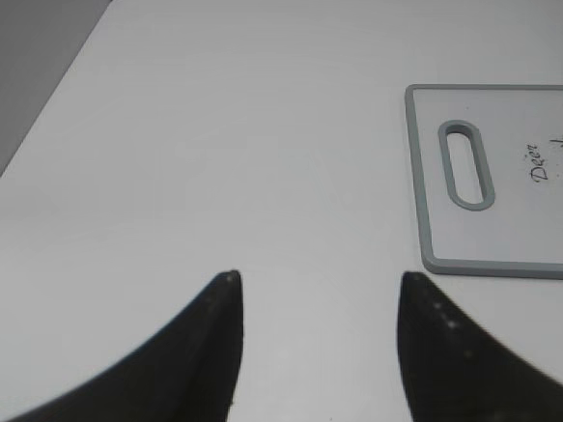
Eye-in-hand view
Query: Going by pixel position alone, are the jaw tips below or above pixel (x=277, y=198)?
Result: below
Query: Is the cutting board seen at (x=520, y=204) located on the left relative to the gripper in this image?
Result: no
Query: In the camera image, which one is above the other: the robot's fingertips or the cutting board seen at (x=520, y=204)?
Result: the cutting board seen at (x=520, y=204)
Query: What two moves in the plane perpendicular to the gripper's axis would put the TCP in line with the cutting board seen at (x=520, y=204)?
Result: 6.9 in right / 3.6 in down
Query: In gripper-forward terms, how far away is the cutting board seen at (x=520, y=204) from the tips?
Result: around 10.9 in
